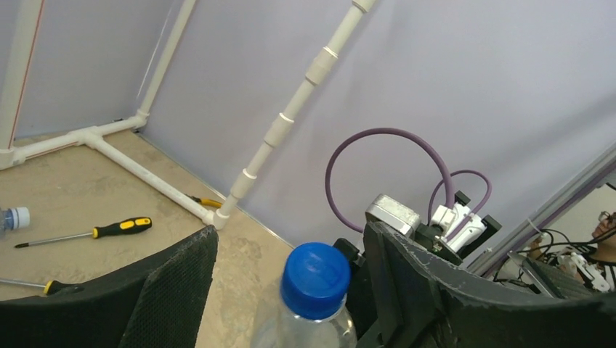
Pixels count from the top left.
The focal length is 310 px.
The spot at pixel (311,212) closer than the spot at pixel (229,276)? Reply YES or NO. NO
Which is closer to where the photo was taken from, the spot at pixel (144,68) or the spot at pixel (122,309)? the spot at pixel (122,309)
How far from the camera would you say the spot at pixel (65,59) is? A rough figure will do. 64 centimeters
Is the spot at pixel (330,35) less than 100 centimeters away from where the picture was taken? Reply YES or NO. YES
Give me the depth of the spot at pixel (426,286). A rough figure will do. 8 centimeters
